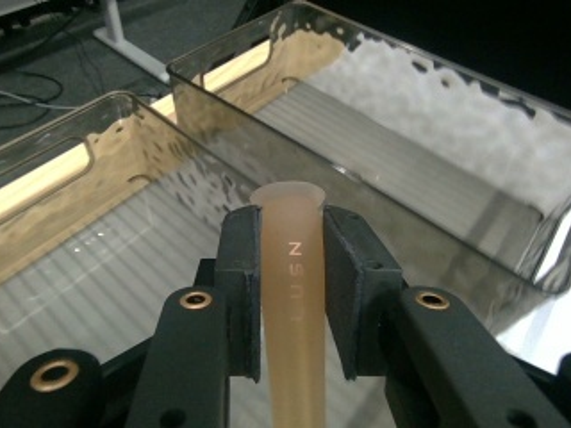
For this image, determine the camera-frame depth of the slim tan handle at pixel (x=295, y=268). 8.4 centimetres
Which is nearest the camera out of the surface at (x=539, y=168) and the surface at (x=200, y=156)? the surface at (x=200, y=156)
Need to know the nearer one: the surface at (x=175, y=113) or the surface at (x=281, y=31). the surface at (x=175, y=113)
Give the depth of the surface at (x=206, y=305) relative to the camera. 6.7 centimetres
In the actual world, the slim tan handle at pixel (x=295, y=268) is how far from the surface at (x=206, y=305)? 2.4 centimetres
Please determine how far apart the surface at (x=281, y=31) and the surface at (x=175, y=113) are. 13.2 centimetres
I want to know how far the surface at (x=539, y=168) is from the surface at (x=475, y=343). 28.5 centimetres
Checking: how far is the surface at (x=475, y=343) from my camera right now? 6.1 centimetres
